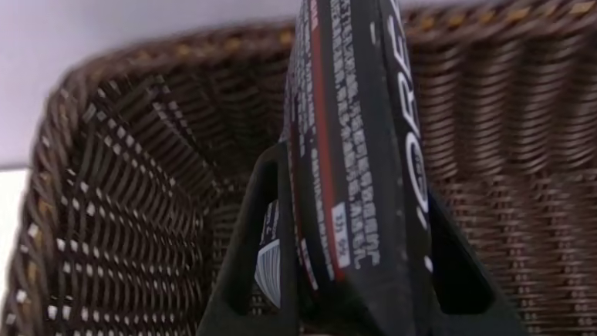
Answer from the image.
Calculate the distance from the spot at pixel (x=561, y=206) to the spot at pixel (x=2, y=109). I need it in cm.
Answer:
About 28.5 cm apart.
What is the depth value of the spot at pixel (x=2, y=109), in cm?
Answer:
Roughly 25.2 cm from the viewpoint.
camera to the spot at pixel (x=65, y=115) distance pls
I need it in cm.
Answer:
I'd say 18.8 cm.
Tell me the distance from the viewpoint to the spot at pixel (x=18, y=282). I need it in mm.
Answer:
Around 166 mm.
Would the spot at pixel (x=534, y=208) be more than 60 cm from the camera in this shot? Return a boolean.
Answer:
false
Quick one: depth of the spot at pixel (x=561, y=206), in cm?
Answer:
Roughly 24.3 cm.
